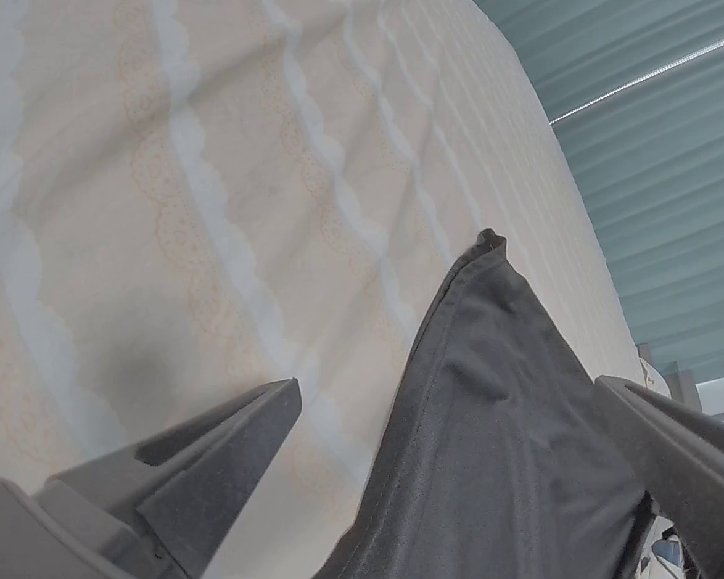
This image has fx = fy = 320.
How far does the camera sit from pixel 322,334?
Around 15.1 cm.
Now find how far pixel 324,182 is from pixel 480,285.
About 14.7 cm.
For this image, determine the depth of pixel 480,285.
Estimated at 24.2 cm.
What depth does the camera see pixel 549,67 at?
About 108.4 cm from the camera.
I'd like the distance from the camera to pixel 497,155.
That's 37.7 cm.
